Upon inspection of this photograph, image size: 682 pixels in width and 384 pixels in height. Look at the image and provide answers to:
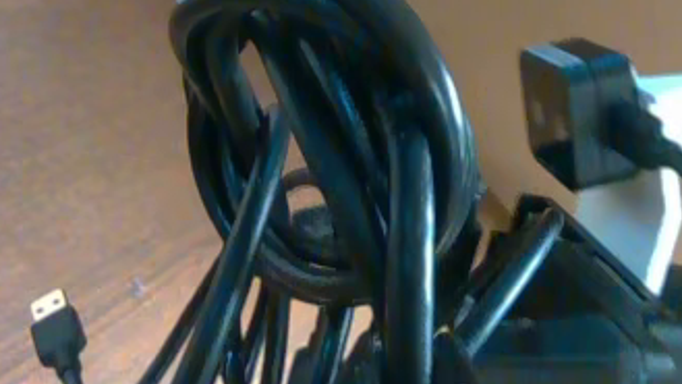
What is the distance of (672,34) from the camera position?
0.748 metres

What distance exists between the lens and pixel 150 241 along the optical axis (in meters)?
0.569

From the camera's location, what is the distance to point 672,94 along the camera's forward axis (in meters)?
0.186

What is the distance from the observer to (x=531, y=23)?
831mm

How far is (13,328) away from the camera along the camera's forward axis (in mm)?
473

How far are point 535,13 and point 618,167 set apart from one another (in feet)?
2.238

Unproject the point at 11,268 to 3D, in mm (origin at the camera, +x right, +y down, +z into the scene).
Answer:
(-221, 50, 491)

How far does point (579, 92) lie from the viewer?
0.630 feet

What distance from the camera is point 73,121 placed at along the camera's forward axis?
0.585 metres

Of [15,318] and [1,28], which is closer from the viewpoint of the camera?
[15,318]

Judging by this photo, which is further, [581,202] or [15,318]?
[15,318]

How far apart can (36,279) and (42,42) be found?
8.77 inches

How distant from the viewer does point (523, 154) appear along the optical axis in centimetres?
90.2

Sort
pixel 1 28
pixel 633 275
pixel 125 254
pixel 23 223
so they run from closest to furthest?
pixel 633 275 < pixel 23 223 < pixel 125 254 < pixel 1 28

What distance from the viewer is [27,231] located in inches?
20.15

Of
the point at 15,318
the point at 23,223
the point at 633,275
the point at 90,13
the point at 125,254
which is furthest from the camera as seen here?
the point at 90,13

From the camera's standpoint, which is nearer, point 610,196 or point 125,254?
point 610,196

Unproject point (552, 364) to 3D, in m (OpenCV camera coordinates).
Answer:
(0.052, 0.042, 0.163)

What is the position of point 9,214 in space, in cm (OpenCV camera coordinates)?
(-23.2, 1.5, 51.0)

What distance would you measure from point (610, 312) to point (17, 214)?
17.78 inches

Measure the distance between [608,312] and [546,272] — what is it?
0.104ft

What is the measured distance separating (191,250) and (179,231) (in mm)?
19

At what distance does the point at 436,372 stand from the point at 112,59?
623 millimetres
